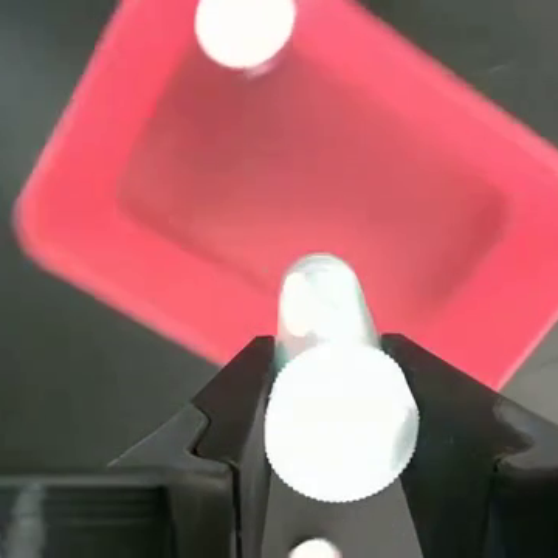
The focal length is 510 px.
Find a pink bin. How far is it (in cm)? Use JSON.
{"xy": [219, 171], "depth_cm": 24.1}
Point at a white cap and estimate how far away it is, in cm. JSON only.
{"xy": [242, 25], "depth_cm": 16.6}
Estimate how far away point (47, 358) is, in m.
0.264
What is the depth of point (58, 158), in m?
0.175
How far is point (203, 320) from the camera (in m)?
0.208
